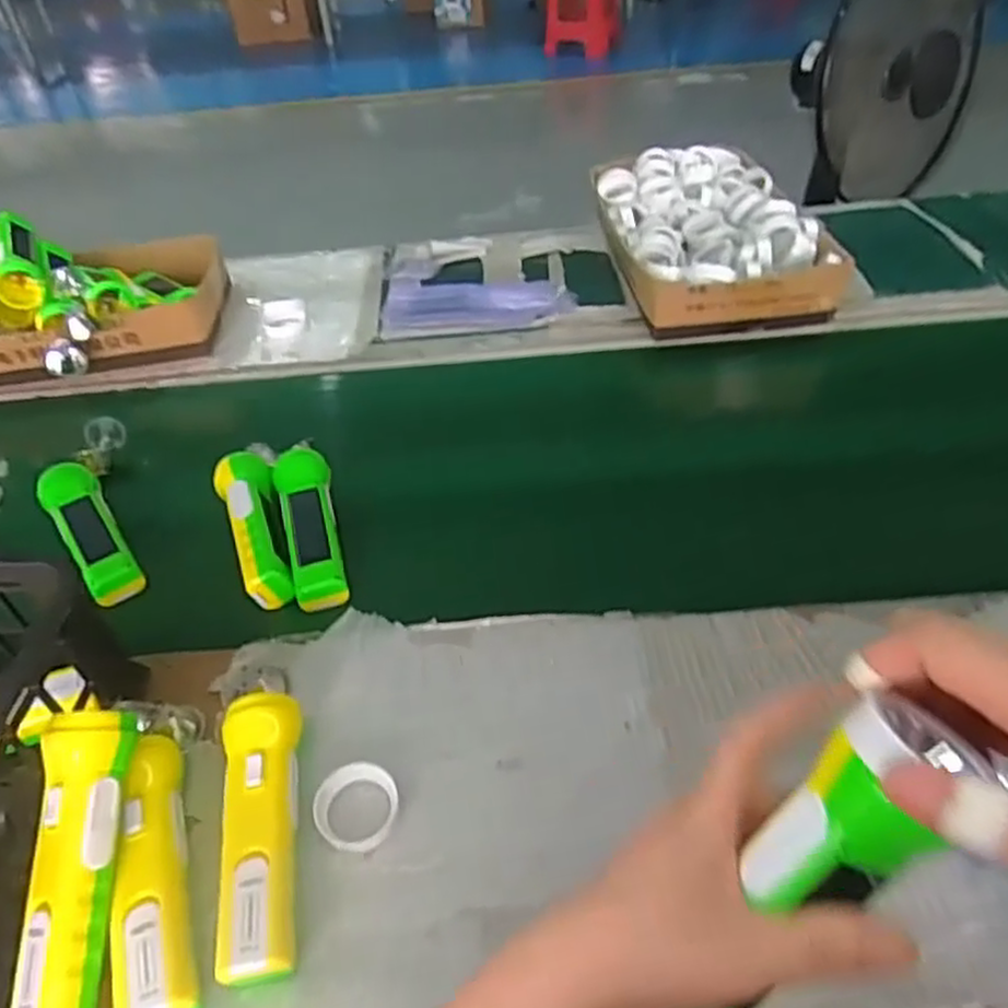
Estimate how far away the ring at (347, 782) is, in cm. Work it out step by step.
Edge pixels: (358, 761), (358, 854)
Physical size ≈ 6.1 cm
Size in pixels = 854 − 761 = 93 px
Focal length ≈ 770 px
Depth = focal length × physical size ÷ size in pixels = 770 × 6.1 ÷ 93 = 50.5 cm
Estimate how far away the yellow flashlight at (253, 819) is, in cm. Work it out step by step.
Edge pixels: (262, 690), (255, 981)
Physical size ≈ 18.4 cm
Size in pixels = √((262 − 255)² + (981 − 690)²) = 291 px
Depth = focal length × physical size ÷ size in pixels = 770 × 18.4 ÷ 291 = 48.7 cm
